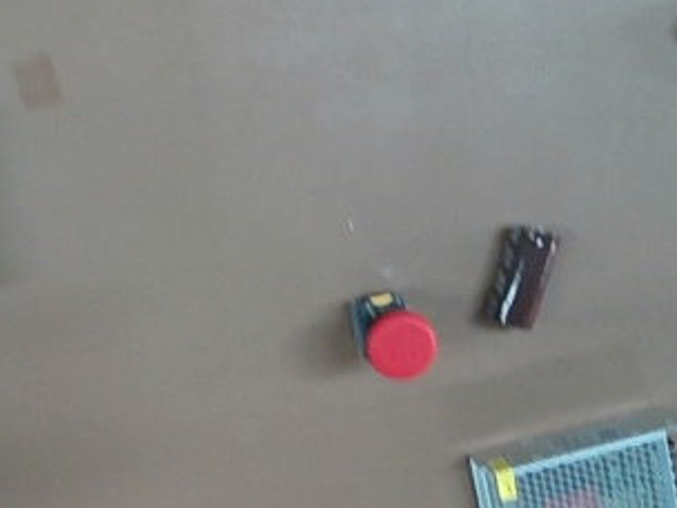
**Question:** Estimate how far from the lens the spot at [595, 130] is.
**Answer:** approx. 57.0 cm

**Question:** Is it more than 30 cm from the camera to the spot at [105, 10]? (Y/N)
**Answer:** Y

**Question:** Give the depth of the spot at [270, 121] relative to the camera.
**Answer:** approx. 53.1 cm

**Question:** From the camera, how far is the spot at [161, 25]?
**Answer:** approx. 51.1 cm

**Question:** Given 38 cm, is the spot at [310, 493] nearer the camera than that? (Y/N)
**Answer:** N

